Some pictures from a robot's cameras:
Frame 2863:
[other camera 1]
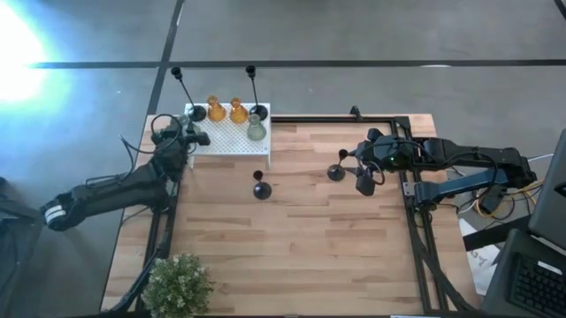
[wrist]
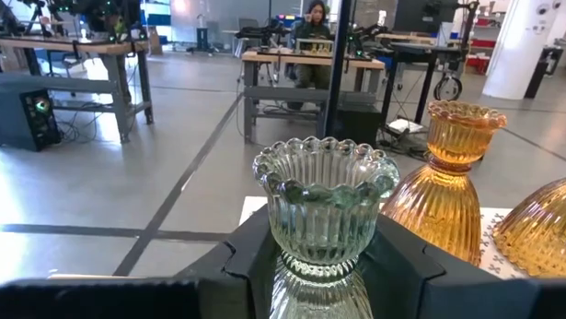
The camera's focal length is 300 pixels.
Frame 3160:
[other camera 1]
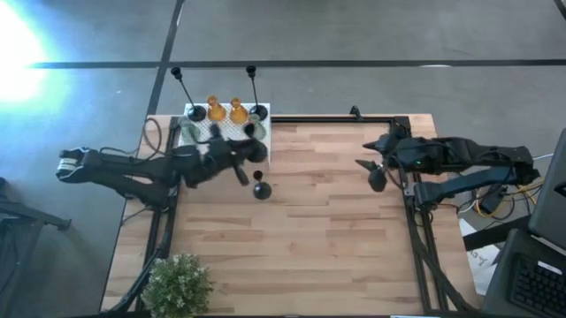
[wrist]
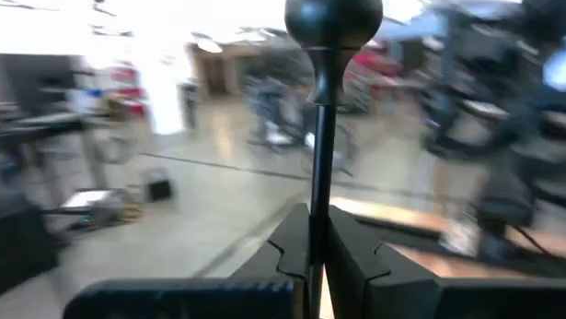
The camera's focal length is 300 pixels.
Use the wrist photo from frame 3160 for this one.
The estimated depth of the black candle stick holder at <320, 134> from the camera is 9 cm.
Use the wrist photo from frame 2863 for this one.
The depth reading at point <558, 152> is 254 cm.
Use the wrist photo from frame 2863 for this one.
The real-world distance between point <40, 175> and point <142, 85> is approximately 135 cm.
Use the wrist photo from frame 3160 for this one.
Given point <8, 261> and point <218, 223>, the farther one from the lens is point <218, 223>.
